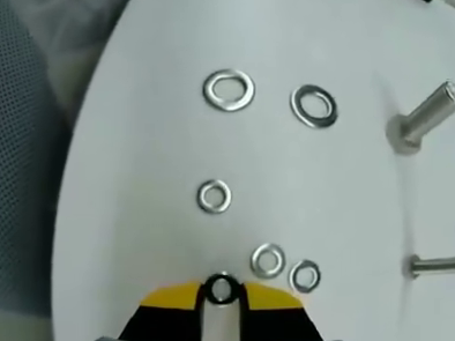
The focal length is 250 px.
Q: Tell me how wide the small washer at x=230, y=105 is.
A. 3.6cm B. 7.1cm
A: A. 3.6cm
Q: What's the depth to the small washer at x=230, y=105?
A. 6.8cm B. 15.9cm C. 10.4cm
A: B. 15.9cm
